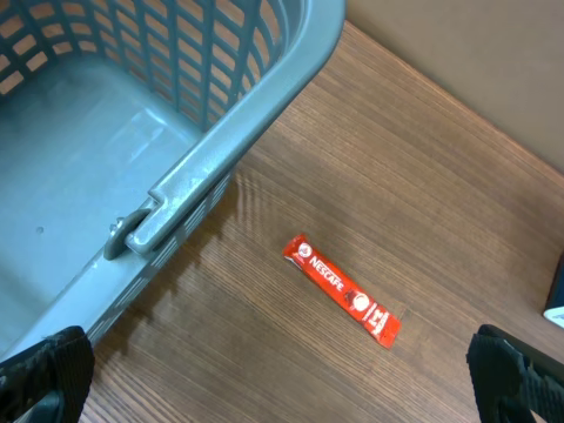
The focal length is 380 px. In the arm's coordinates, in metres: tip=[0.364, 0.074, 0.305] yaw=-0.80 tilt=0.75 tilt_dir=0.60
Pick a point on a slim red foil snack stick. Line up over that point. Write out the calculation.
Slim red foil snack stick: at (380, 322)
Where the gripper would land: (234, 326)
Error right in the image ≈ 0.159 m
Error up in the image ≈ 0.004 m
Image right, in the arm's axes = (cos(yaw), sin(yaw)) = (cos(-0.80), sin(-0.80)) = (0.697, -0.717)
Image up, in the arm's axes = (-sin(yaw), cos(yaw)) = (0.717, 0.697)
Move = error right · image right + error up · image up = 0.159 · (0.697, -0.717) + 0.004 · (0.717, 0.697) = (0.114, -0.111) m
Target = tip + move = (0.364, 0.074) + (0.114, -0.111) = (0.478, -0.037) m
Distance to move = √(0.114² + (-0.111)²) = 0.159 m
Already lined up (within 0.02 m)? 0.159 ≥ 0.02, so no
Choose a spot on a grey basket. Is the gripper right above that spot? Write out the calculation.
Grey basket: at (92, 105)
Where the gripper would land: (234, 326)
Error right in the image ≈ -0.160 m
Error up in the image ≈ 0.225 m
Image right, in the arm's axes = (cos(yaw), sin(yaw)) = (cos(-0.80), sin(-0.80)) = (0.697, -0.717)
Image up, in the arm's axes = (-sin(yaw), cos(yaw)) = (0.717, 0.697)
Move = error right · image right + error up · image up = -0.160 · (0.697, -0.717) + 0.225 · (0.717, 0.697) = (0.050, 0.272) m
Target = tip + move = (0.364, 0.074) + (0.050, 0.272) = (0.414, 0.346) m
Distance to move = √(0.050² + 0.272²) = 0.277 m
Lined up (within 0.02 m)? 0.277 ≥ 0.02, so no
